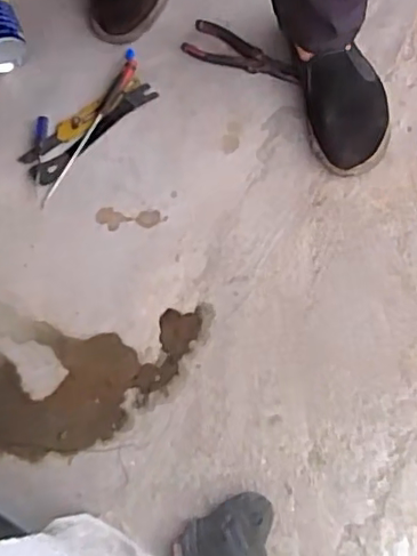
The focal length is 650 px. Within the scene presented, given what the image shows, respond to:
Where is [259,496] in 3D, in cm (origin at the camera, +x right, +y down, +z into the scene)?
(5.6, 22.5, 70.1)

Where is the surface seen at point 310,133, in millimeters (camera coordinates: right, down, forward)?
(132, -189, 822)

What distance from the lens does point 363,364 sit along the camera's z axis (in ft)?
2.419

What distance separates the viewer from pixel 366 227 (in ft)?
2.559

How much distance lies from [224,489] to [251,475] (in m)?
0.032

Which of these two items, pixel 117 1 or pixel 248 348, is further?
pixel 117 1

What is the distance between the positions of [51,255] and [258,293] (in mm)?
262

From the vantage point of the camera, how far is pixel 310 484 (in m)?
0.709

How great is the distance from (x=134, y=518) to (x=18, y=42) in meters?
0.621

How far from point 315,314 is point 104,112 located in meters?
0.394

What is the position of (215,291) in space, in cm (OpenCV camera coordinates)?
(1.0, 1.5, 79.1)

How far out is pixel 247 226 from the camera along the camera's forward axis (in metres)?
0.811

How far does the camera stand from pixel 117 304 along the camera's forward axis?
2.655ft

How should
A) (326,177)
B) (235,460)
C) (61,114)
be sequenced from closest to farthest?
(235,460), (326,177), (61,114)

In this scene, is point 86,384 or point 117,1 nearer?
point 86,384

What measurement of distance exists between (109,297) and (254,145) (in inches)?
10.46

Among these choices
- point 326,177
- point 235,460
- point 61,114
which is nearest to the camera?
point 235,460

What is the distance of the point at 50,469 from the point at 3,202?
1.095 ft

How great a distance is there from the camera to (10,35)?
88.6cm

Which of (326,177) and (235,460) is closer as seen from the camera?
(235,460)

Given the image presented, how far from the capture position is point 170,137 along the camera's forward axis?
0.865 m

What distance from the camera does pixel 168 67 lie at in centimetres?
89.4

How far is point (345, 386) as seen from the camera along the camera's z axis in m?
0.734
